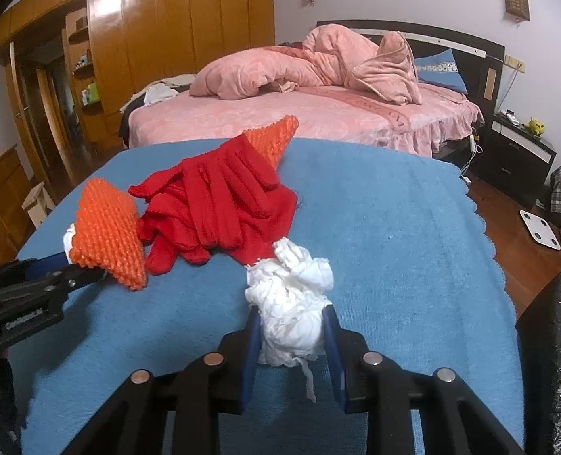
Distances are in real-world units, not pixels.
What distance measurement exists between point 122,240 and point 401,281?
0.204 m

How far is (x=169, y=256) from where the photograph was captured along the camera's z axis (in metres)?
0.176

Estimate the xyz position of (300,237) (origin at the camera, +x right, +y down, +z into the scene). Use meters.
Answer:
(0.015, 0.008, 0.191)

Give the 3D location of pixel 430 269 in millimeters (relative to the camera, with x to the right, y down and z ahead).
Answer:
(111, 30, 158)

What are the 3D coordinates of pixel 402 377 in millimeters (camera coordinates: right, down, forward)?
(38, 45, 59)

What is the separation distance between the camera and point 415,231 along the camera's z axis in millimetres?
189

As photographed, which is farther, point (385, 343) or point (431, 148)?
point (431, 148)

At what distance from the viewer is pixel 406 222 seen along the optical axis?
19.9 cm

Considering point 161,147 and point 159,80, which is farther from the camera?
point 159,80

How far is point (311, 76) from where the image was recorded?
96.4cm

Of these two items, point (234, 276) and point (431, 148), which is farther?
point (431, 148)

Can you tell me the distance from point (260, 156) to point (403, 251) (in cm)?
13.8

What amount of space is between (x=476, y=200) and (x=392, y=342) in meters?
1.448

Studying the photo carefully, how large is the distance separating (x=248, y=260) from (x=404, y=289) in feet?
0.360

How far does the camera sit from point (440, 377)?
56 millimetres

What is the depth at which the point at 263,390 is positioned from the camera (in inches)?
4.22

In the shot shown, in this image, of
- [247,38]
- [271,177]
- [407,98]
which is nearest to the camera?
[271,177]

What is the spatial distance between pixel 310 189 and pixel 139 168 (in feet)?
0.884

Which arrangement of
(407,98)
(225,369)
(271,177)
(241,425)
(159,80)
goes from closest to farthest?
(225,369), (241,425), (271,177), (407,98), (159,80)

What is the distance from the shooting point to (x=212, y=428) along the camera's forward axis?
0.045m

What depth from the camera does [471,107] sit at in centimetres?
111.8

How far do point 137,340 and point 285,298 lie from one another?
0.346 ft

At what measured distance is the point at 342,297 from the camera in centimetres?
14.8
